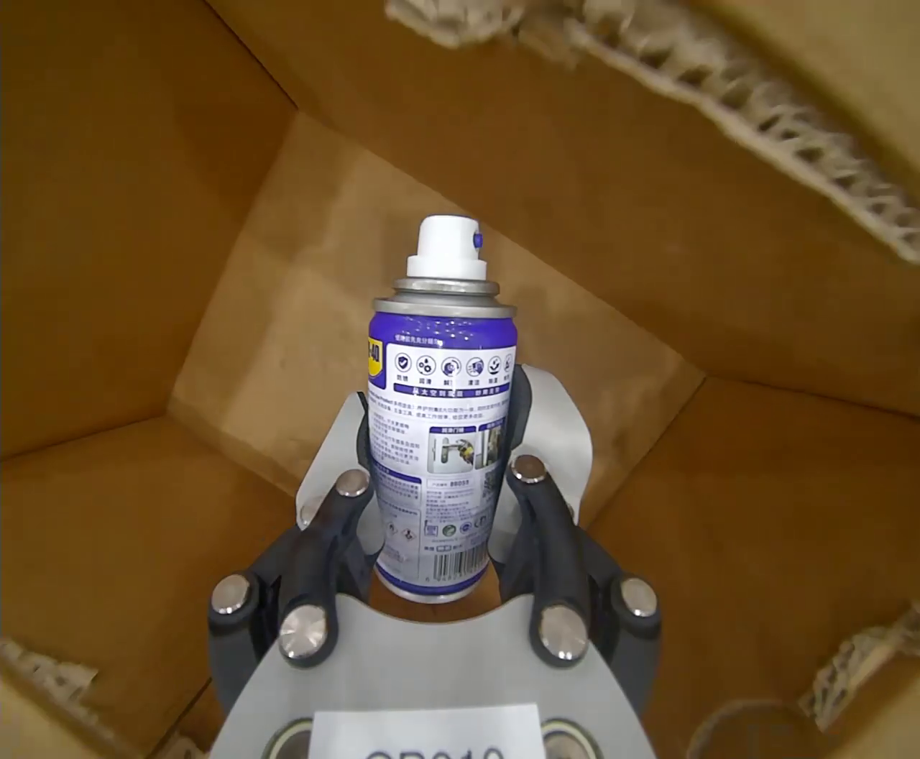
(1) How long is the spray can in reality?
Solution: 5 in
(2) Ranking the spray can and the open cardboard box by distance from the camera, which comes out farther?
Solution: the open cardboard box
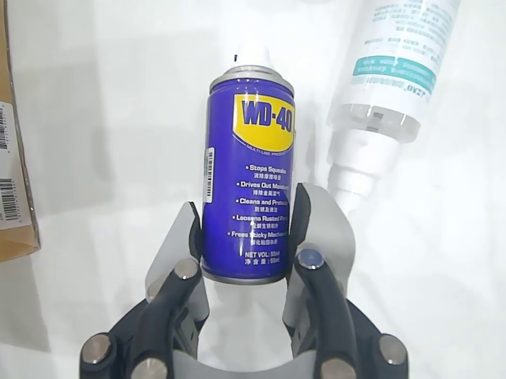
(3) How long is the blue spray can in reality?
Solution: 4 in
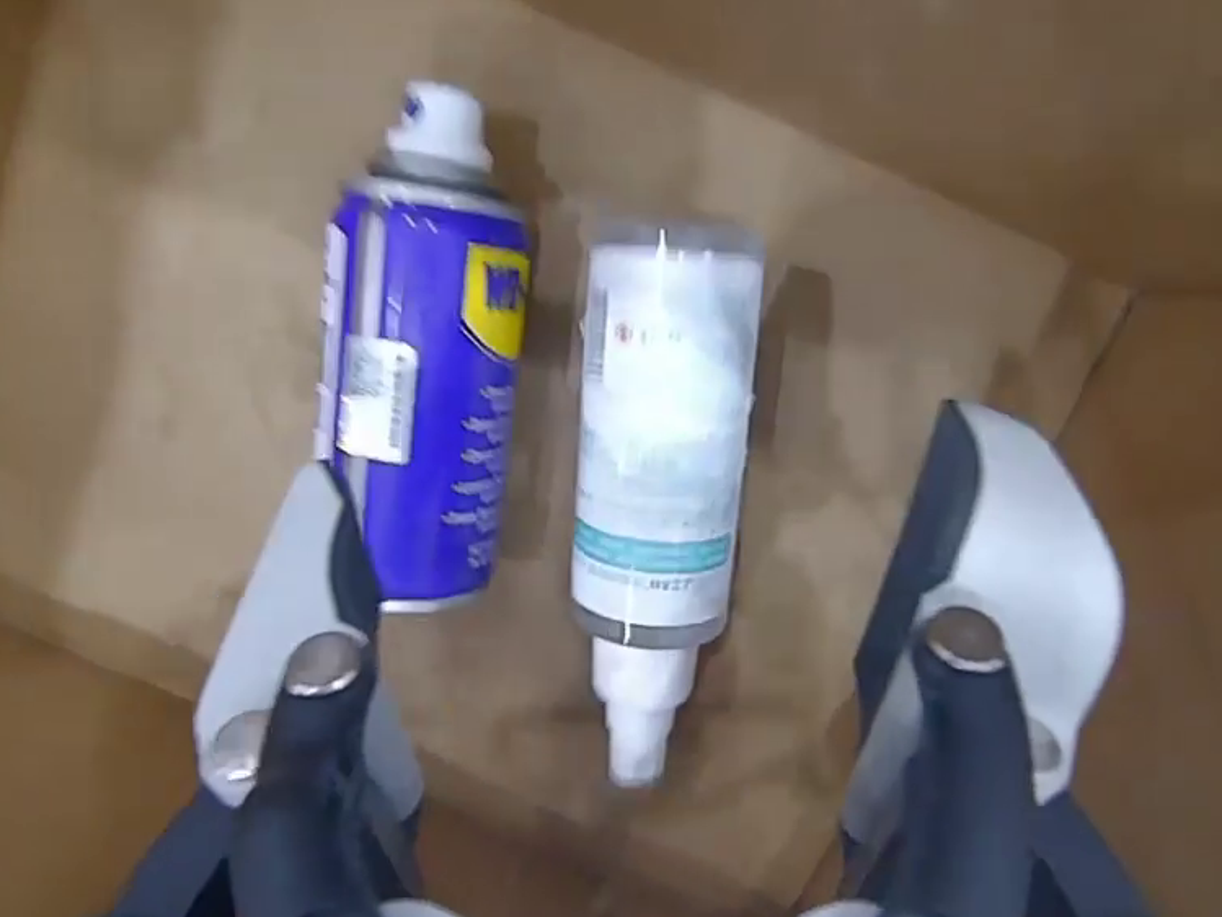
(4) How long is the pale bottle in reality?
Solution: 5 in
